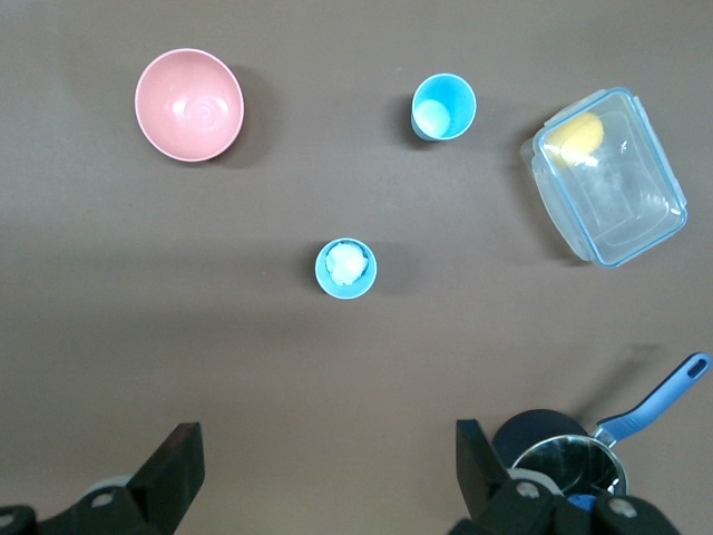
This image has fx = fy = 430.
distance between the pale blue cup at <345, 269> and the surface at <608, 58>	0.460m
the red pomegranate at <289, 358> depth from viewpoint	Red pomegranate not visible
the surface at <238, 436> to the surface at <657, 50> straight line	0.810m
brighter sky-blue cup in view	Yes
